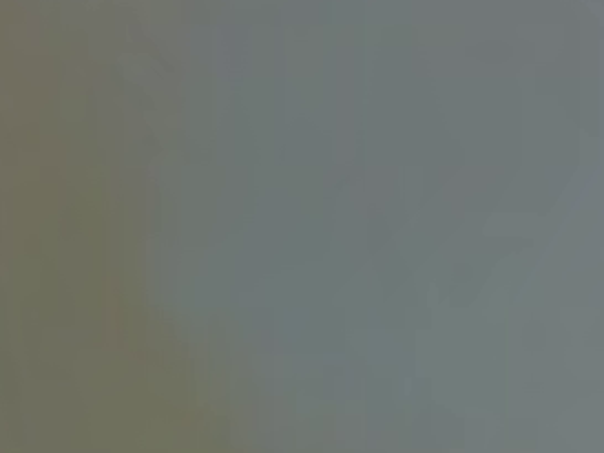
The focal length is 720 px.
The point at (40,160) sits 19.3 cm from the camera.
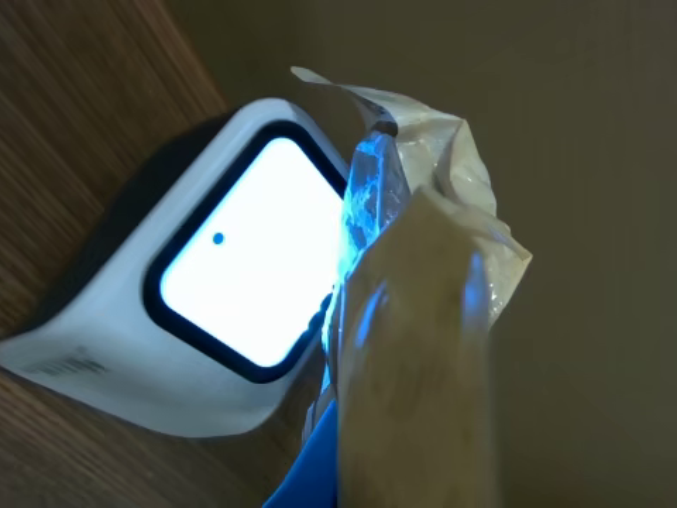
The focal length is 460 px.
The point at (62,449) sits 18.3 cm from the camera.
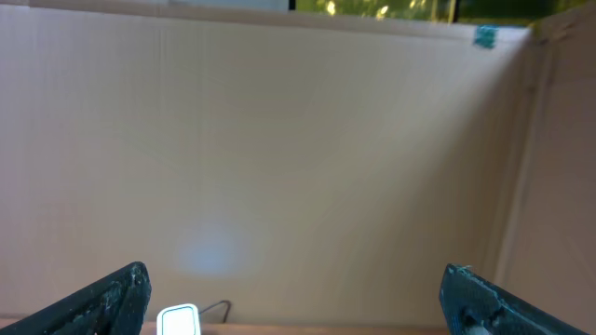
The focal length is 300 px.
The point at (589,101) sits 56.3 cm from the camera.
